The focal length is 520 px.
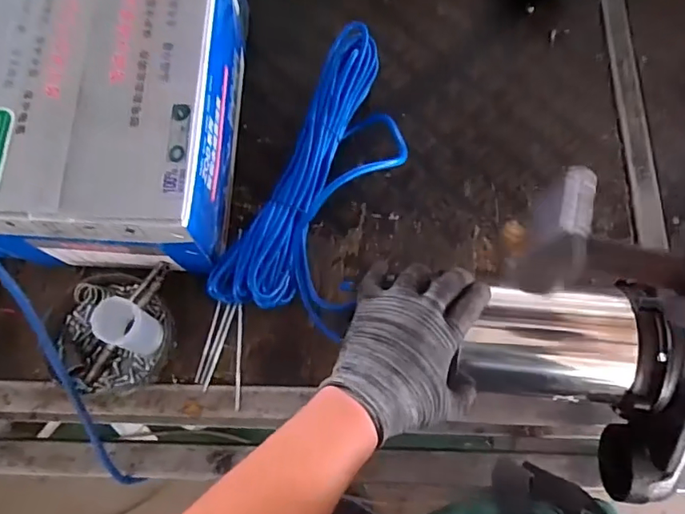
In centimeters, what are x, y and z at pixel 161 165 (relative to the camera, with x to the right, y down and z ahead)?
(-17.3, -8.7, 49.3)

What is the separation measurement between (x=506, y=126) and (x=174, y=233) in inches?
18.13

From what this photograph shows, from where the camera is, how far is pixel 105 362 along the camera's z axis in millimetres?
595

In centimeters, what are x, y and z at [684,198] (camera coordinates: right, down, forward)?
(44.3, -7.5, 66.9)

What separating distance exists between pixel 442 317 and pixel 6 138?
44.8 centimetres

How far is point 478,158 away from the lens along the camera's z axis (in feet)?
2.262

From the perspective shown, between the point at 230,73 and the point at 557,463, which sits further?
the point at 230,73

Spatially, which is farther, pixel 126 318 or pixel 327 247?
pixel 327 247

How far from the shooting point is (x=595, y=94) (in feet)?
2.359

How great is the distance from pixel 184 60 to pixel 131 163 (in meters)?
0.122

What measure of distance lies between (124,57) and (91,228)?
0.179 metres

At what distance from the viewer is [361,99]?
0.681 meters

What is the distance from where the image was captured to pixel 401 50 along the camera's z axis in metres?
0.733

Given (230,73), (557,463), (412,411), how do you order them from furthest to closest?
(230,73)
(557,463)
(412,411)

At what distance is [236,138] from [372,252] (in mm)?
234

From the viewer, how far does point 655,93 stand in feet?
2.351

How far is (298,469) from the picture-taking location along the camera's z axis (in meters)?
0.354

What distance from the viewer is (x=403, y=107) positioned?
0.707 metres

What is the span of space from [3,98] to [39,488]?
1.194 metres

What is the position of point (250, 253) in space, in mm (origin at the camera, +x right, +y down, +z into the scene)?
(-106, -4, 593)

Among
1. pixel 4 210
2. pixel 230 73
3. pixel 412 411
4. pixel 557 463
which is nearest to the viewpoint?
pixel 412 411

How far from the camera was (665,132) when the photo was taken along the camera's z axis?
70.0 centimetres

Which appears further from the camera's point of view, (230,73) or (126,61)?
(230,73)
